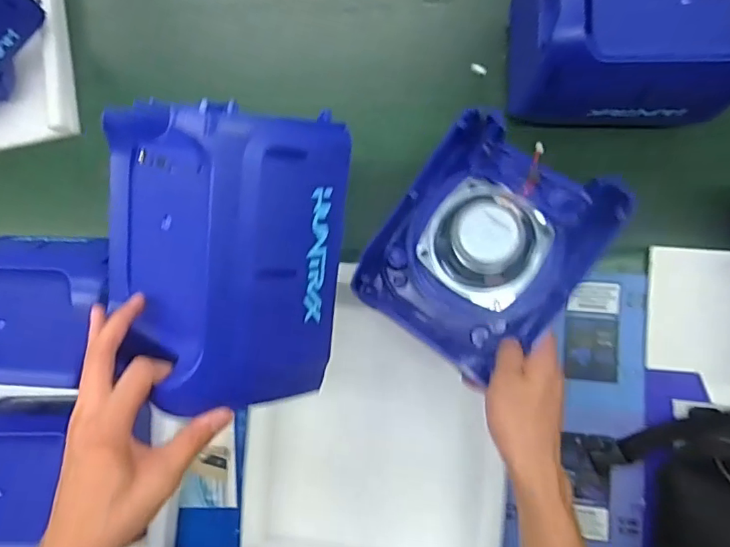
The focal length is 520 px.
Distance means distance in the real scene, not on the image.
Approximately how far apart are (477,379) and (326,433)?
22.5 cm

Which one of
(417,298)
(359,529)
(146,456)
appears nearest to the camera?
(146,456)

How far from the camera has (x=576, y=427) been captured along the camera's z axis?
26.58 inches

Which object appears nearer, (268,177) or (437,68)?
(268,177)

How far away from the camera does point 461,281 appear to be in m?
0.503

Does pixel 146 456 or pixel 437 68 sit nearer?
pixel 146 456

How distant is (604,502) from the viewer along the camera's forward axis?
647mm

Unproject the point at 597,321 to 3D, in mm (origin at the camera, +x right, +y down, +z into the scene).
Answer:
(275, 56, 656)

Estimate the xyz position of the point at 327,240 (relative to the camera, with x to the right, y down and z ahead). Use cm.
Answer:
(-2.9, -2.5, 38.0)

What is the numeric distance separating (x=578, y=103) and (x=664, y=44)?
89 millimetres

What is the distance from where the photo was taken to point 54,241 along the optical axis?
57.5 cm

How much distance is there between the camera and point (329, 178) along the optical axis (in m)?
0.367

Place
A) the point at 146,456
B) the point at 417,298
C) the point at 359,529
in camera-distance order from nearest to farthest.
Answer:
the point at 146,456, the point at 417,298, the point at 359,529

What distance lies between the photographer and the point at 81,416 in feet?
1.062

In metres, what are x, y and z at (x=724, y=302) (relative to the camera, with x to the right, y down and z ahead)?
(0.424, 0.033, 0.668)

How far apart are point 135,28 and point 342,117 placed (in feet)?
1.069

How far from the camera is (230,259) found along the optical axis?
1.093 ft

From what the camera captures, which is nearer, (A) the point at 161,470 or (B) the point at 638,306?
(A) the point at 161,470

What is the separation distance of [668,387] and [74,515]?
24.88 inches

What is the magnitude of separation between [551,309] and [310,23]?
0.487m

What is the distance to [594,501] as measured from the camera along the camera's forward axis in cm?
65.1

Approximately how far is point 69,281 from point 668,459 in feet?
2.192

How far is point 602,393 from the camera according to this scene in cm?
66.5
